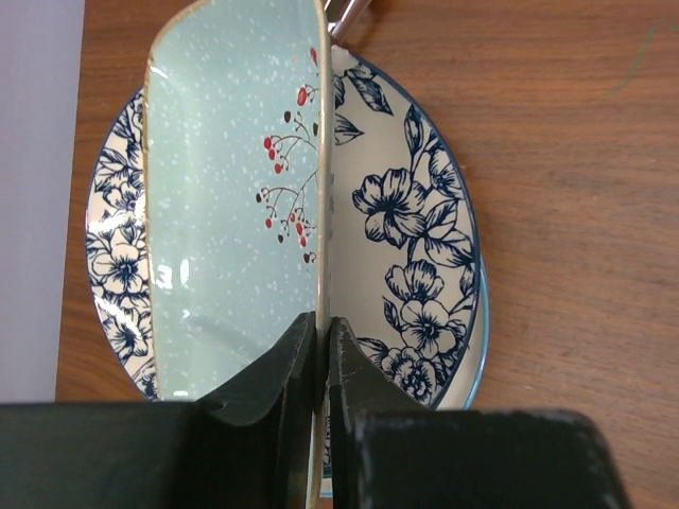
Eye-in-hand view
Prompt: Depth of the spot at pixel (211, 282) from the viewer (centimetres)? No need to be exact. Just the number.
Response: 20

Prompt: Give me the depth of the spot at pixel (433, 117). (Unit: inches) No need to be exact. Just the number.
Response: 9

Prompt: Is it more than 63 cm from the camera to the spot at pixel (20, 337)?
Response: No.

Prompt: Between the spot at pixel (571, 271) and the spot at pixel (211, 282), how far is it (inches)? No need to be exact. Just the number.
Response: 7

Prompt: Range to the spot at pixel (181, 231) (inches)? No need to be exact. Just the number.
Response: 8

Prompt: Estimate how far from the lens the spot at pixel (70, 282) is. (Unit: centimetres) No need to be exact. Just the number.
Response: 32

